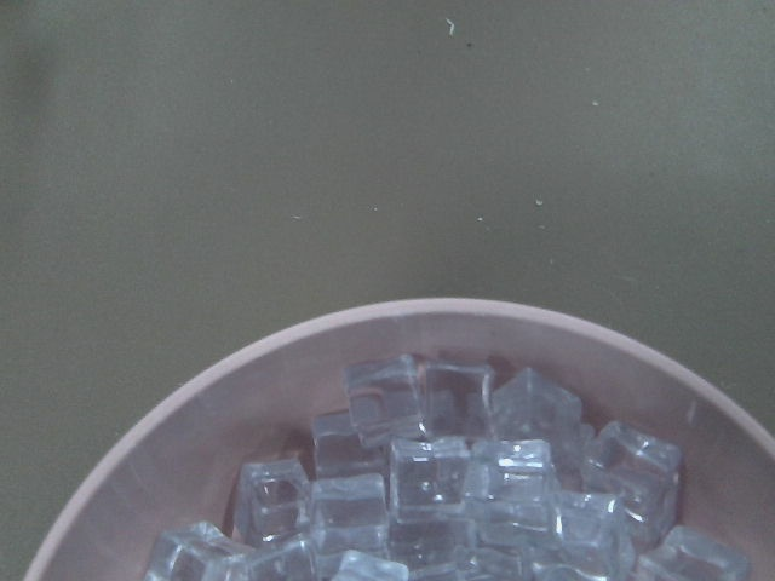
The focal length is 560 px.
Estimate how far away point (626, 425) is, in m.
0.17
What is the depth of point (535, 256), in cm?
23.4
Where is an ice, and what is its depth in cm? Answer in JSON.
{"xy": [633, 465], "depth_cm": 16.1}
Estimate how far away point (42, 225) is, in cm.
23.2
